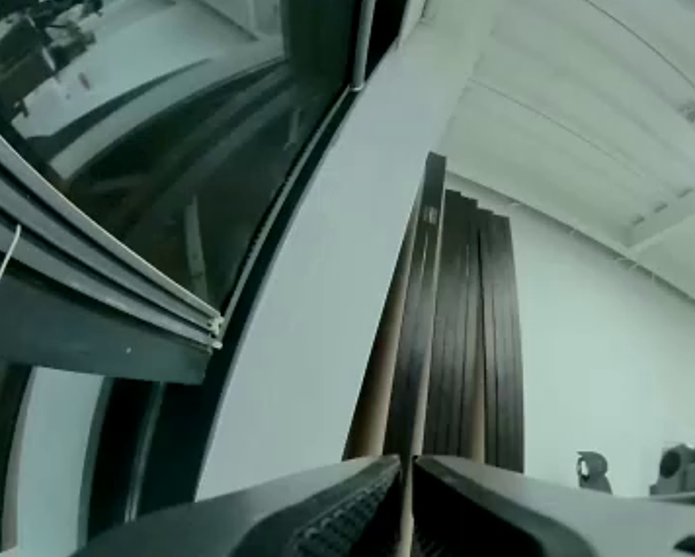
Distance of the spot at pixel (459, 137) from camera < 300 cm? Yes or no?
yes
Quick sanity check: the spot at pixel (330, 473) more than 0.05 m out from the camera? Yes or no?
yes
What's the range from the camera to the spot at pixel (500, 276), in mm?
843 mm or so.
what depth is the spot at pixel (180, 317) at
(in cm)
41.8 cm from the camera.
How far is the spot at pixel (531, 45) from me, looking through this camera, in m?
1.098 m from the camera.
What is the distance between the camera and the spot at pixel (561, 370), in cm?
Around 146.3 cm.
